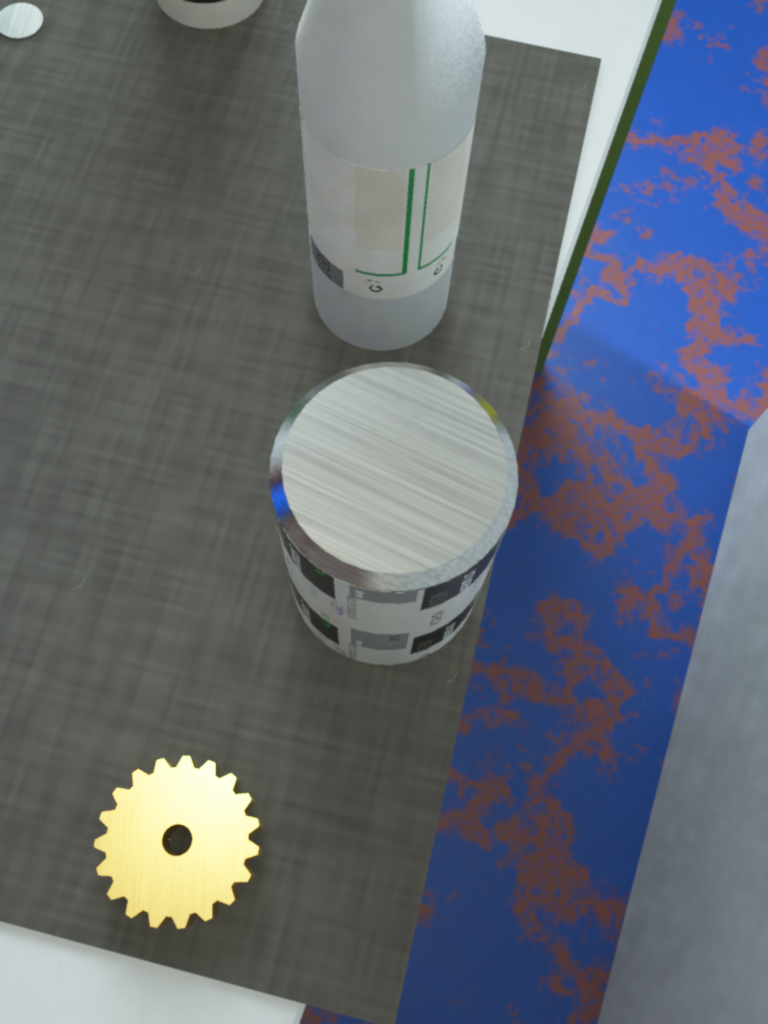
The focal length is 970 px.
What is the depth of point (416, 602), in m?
0.29
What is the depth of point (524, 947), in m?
1.09
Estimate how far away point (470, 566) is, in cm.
27.7
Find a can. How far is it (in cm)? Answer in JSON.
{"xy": [390, 507], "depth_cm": 27.9}
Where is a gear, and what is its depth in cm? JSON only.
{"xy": [152, 855], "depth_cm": 33.3}
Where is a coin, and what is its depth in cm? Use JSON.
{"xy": [20, 21], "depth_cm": 48.2}
